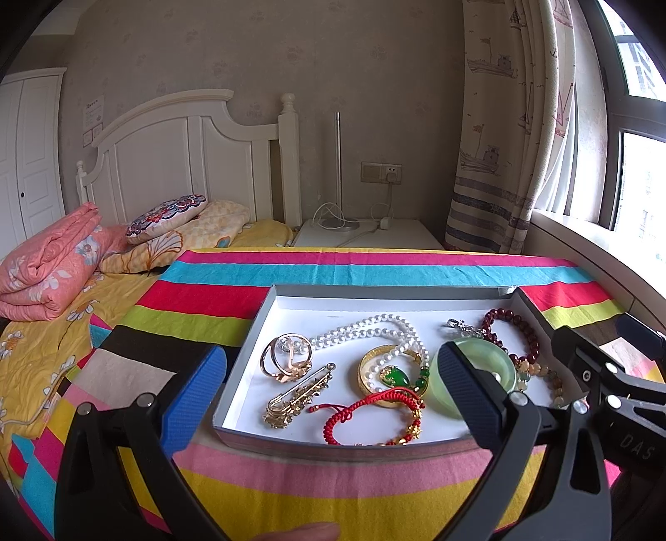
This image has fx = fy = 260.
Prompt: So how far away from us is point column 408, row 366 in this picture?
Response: About 20.0 cm

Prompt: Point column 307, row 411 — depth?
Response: About 16.6 cm

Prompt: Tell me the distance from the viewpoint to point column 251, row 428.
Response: About 14.9 cm

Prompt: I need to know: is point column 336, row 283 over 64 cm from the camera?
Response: Nope

